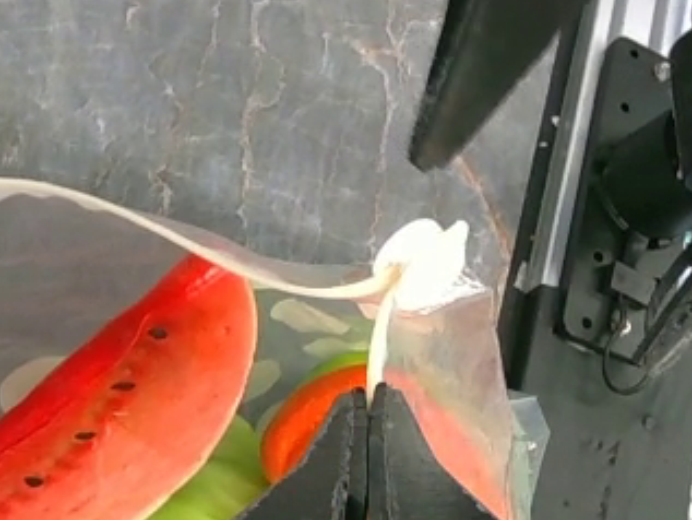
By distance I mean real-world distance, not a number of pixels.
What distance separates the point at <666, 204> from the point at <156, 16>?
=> That's roughly 277 millimeters.
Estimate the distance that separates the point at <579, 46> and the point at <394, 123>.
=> Somewhere around 142 millimeters.
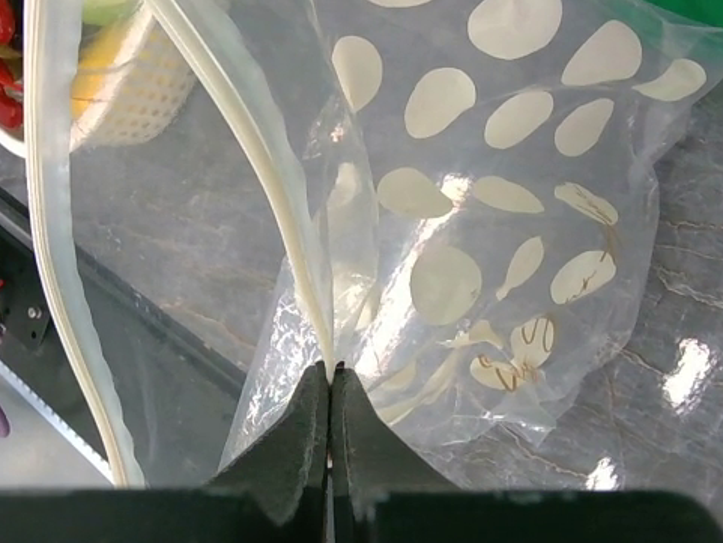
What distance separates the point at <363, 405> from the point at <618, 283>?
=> That's roughly 228 millimeters.
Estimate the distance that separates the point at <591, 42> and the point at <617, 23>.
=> Somewhere around 14 millimeters.
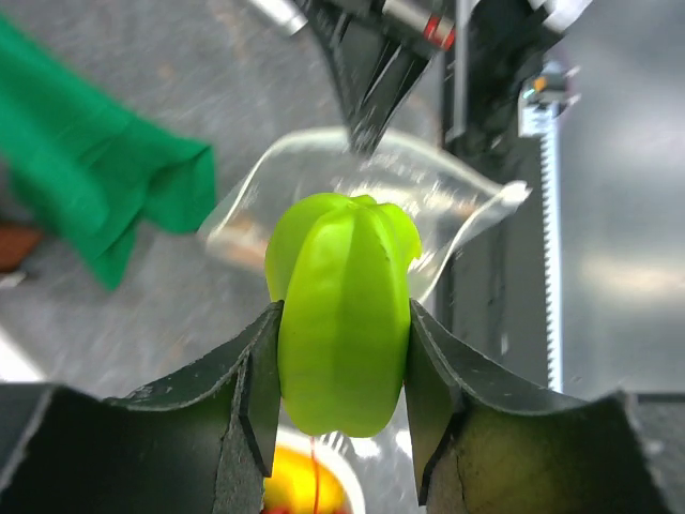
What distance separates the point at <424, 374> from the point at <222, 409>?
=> That's roughly 51 millimeters.
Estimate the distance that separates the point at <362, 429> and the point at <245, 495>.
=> Somewhere around 57 millimeters.
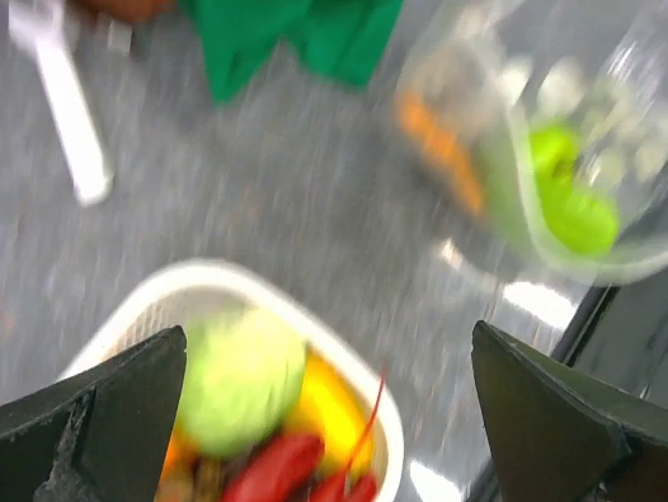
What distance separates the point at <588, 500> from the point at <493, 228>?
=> That's roughly 389 millimeters.
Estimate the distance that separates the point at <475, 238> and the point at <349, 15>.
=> Somewhere around 237 millimeters.
